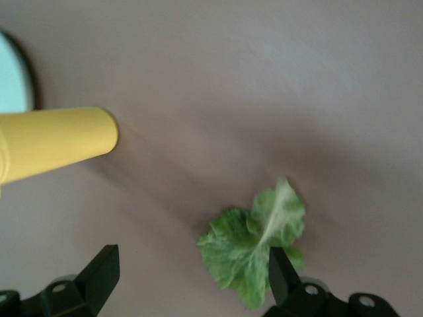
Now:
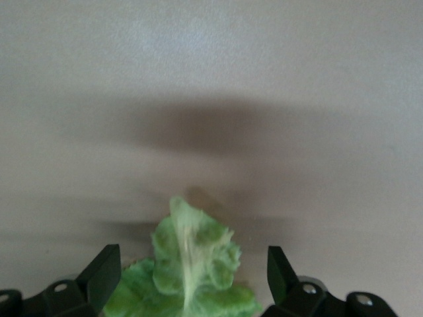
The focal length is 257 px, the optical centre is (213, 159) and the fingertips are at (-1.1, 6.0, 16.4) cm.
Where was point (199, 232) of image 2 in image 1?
[288, 202]
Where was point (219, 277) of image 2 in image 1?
[285, 236]
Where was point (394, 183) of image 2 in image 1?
out of view
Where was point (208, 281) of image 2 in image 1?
[278, 235]
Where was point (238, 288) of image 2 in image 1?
[293, 249]
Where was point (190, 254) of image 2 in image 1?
[277, 213]
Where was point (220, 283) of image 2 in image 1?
[285, 240]
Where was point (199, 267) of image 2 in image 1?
[277, 224]
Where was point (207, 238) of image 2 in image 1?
[291, 208]
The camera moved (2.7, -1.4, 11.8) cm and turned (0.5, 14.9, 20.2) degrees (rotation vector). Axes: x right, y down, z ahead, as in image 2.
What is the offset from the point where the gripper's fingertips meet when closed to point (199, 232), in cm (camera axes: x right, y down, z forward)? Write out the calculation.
In image 1: (288, 202)
Lens distortion: small
With the camera's turn undone = (288, 202) rotated by (-0.5, -14.9, -20.2) degrees = (231, 186)
Parallax in y = 186 - 232 = -46 px
Pixels from centre = 186 - 159 = 27 px
Depth = (focal length * move down - pixels from centre * move ahead) / parallax = (257 * (-1.4) - 27 * 11.8) / (-46) = (-359.8 - 318.6) / (-46) = -678.4 / (-46) = 14.7 cm
Right of the camera = (x - centre x) * depth / focal length = (199 - 213) * 14.7 / 257 = -0.8 cm
Down from the camera = (y - centre y) * depth / focal length = (232 - 159) * 14.7 / 257 = 4.2 cm
Offset = (right, down, depth) - fingertips = (-0.8, 4.2, 14.7) - (-1.1, 6.0, 16.4) = (0.3, -1.8, -1.7) cm
Between the fingers? no
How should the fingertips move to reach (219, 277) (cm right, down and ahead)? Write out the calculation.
In image 1: (285, 236)
Lens distortion: small
With the camera's turn undone = (285, 236) rotated by (-0.5, -14.9, -20.2) degrees = (239, 218)
Parallax in y = 218 - 277 = -59 px
Pixels from centre = 218 - 159 = 59 px
Depth = (focal length * move down - pixels from centre * move ahead) / parallax = (257 * (-1.4) - 59 * 11.8) / (-59) = (-359.8 - 696.2) / (-59) = -1056 / (-59) = 17.9 cm
Right of the camera = (x - centre x) * depth / focal length = (219 - 213) * 17.9 / 257 = 0.4 cm
Down from the camera = (y - centre y) * depth / focal length = (277 - 159) * 17.9 / 257 = 8.2 cm
Offset = (right, down, depth) - fingertips = (0.4, 8.2, 17.9) - (-1.1, 6.0, 16.4) = (1.5, 2.2, 1.5) cm
Between the fingers? no
